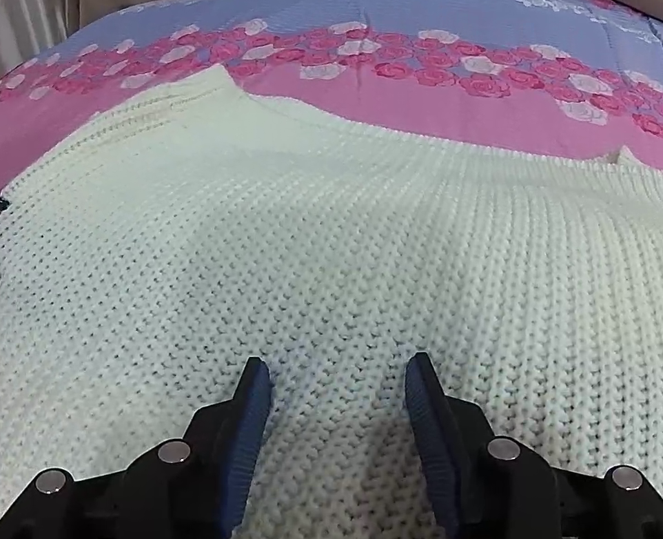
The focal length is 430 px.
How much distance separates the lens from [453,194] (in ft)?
0.534

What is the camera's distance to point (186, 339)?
133 millimetres

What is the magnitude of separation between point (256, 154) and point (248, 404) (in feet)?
0.444

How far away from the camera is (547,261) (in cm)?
13.3

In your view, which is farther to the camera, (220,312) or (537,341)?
(220,312)

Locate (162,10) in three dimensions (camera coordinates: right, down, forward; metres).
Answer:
(-0.247, -0.373, 0.500)

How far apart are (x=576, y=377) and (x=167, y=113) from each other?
231 millimetres

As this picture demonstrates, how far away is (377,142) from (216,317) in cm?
12.7

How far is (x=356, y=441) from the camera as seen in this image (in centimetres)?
10.7

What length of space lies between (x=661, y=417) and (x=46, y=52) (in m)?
0.885

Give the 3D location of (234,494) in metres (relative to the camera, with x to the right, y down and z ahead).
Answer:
(-0.019, 0.044, 0.074)

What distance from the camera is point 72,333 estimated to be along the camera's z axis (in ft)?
0.446

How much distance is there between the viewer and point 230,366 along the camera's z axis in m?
0.124

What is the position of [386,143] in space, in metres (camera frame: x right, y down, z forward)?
(0.028, -0.065, 0.212)

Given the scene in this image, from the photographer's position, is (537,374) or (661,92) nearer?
(537,374)

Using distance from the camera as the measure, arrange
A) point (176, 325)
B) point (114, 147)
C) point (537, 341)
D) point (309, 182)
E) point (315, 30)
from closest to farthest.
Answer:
point (537, 341)
point (176, 325)
point (309, 182)
point (114, 147)
point (315, 30)

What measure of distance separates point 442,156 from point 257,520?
0.570 feet

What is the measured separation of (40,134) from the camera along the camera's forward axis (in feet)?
1.047

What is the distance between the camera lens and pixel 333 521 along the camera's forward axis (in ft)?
0.307

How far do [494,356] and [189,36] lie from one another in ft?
1.499

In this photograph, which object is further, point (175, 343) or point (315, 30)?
point (315, 30)

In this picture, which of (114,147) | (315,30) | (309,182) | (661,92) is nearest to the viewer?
(309,182)

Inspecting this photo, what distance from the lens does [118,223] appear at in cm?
16.6
